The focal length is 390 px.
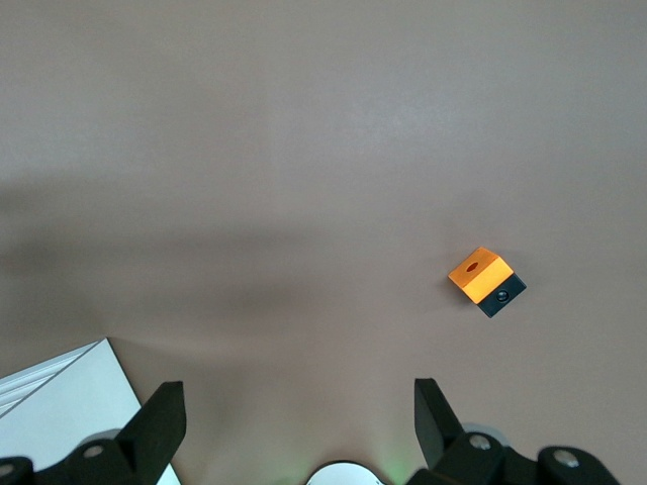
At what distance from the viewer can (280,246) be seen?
634mm

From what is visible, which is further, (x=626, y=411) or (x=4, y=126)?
(x=626, y=411)

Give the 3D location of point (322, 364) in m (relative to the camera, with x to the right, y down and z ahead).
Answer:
(-0.005, 0.207, 0.674)

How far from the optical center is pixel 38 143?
60.5cm

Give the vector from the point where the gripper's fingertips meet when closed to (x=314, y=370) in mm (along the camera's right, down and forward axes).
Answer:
(-8, 159, 513)

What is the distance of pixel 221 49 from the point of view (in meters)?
0.58

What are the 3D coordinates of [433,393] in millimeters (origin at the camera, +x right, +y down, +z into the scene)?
(37, 51, 134)

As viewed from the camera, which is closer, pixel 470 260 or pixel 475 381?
pixel 470 260

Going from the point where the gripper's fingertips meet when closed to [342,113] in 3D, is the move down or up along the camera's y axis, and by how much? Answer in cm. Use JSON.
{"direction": "up", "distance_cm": 25.7}

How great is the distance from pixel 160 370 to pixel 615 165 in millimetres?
818

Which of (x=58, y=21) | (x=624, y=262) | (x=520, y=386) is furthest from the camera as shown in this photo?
(x=520, y=386)

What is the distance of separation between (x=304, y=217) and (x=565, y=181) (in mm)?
413

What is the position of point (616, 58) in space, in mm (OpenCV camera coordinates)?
(427, -274, 571)

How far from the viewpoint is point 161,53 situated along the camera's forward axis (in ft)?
1.90

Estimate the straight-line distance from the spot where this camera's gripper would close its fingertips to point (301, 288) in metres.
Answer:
0.48

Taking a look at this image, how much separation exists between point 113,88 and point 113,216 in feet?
0.65

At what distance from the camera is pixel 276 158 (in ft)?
1.99

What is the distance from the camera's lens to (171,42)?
0.57 metres

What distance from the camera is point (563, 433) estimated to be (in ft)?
2.28

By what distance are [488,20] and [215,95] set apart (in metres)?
0.42

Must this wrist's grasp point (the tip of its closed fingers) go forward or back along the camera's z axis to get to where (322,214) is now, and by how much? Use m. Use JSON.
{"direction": "forward", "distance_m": 0.459}

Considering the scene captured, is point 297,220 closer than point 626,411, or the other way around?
point 297,220

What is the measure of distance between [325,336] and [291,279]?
0.12 metres

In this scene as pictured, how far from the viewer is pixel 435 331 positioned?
66.0 centimetres

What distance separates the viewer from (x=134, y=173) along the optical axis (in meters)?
0.61

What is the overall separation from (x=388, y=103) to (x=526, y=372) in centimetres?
51.0

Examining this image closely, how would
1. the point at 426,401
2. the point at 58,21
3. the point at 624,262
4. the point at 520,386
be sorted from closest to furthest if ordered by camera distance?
the point at 426,401, the point at 58,21, the point at 624,262, the point at 520,386
